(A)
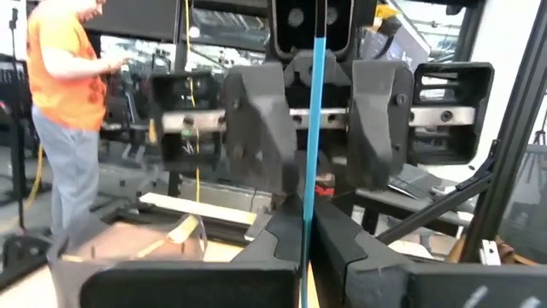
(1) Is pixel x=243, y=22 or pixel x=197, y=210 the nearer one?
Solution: Pixel x=197, y=210
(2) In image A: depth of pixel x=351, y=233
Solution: 0.07 m
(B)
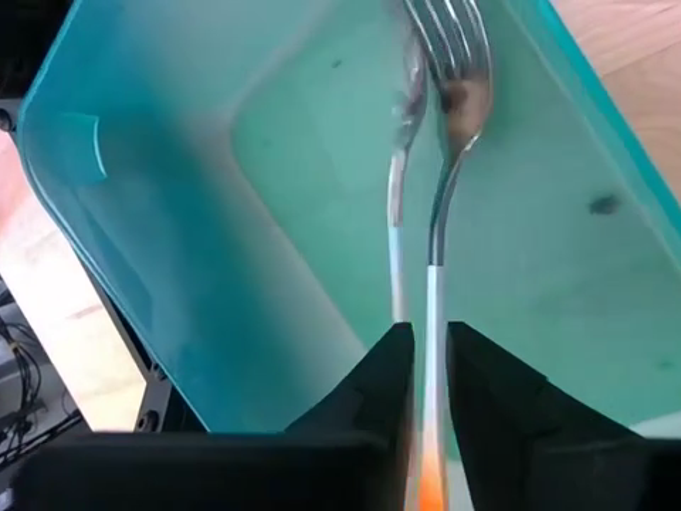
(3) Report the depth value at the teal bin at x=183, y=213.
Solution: 0.16 m
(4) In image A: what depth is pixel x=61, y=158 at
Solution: 1.42 m
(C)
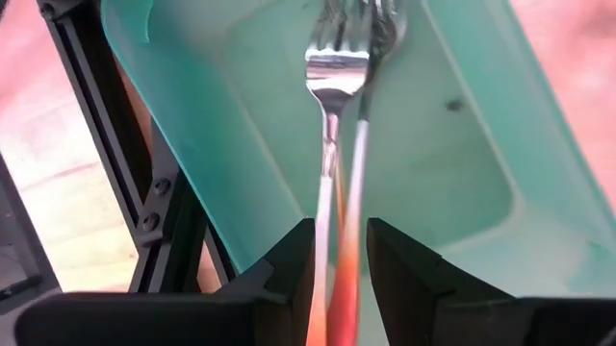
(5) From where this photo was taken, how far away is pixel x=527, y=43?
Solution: 0.15 m
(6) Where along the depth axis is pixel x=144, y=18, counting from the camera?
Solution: 0.13 m
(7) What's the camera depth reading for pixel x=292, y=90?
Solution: 0.17 m
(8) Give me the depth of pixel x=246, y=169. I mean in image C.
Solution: 0.17 m
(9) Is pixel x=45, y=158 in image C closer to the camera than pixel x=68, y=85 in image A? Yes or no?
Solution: Yes
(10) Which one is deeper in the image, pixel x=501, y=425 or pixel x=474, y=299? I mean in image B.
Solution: Pixel x=474, y=299
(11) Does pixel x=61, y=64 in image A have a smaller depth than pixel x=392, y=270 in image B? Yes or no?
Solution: No
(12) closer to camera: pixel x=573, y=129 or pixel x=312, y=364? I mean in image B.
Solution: Pixel x=573, y=129
